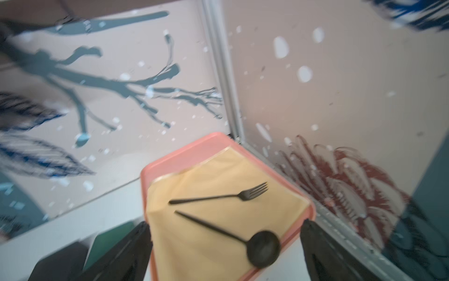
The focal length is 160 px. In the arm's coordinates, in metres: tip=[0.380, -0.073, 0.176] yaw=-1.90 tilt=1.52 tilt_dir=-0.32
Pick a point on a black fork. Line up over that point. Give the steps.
Black fork: at (219, 197)
Spot straight below the gripper: below the picture
Error right in the picture ≈ -0.043 m
Error up in the picture ≈ 0.171 m
Picture right, in the arm's axes = (cos(yaw), sin(yaw)) = (cos(-1.90), sin(-1.90)) = (-0.323, -0.946)
Picture up, in the arm's axes = (-sin(yaw), cos(yaw)) = (0.946, -0.323)
Move = error right * picture right + error up * picture up = -0.043 * (-0.323, -0.946) + 0.171 * (0.946, -0.323) = (0.176, -0.015) m
Target = tip + move = (0.380, -0.073) + (0.176, -0.015) = (0.556, -0.088) m
Distance to move = sqrt(0.176^2 + (-0.015)^2) = 0.177 m
Lined up before the move (within 0.02 m)? 0.177 >= 0.02, so no
